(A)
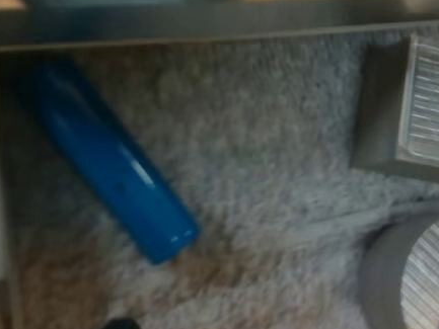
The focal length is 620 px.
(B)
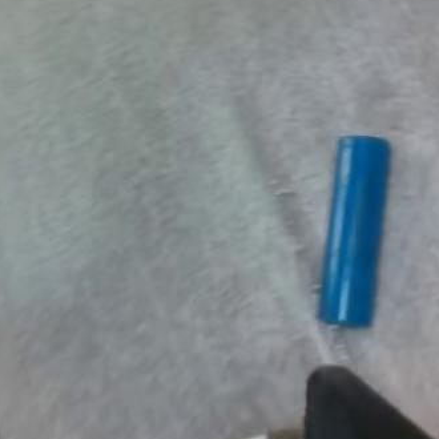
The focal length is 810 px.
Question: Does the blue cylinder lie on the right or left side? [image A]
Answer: Left

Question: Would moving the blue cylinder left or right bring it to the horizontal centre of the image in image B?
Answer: Left

